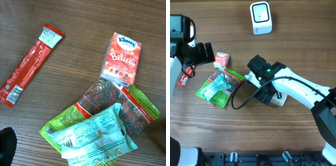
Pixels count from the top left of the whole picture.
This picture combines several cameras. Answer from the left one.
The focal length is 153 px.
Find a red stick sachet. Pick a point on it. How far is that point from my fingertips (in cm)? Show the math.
Where the fingertips would meet: at (91, 135), depth ≈ 9.5 cm
Red stick sachet: at (28, 64), depth ≈ 24.6 cm
Forward = object depth - fingertip depth = 24.6 - 9.5 = 15.1 cm
Right of the fingertips ≈ -10.3 cm
Down from the fingertips ≈ -6.2 cm
Straight-line distance = √(forward² + right² + down²) = √(15.1² + (-10.3)² + (-6.2)²) = 19.3 cm
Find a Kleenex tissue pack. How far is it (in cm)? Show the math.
Pixel: (121, 59)
Opposite edges: (106, 54), (137, 65)
Size in the image = √((137 - 106)² + (65 - 54)²) = 33 px
Real size ≈ 5.2 cm
Distance from the camera = focal length × real size / size in the image = 153 × 5.2 / 33 = 24.1 cm
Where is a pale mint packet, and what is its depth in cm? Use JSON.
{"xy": [97, 137], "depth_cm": 23.4}
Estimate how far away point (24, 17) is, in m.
0.248
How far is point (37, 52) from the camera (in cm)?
24.4
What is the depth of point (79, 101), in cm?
25.5
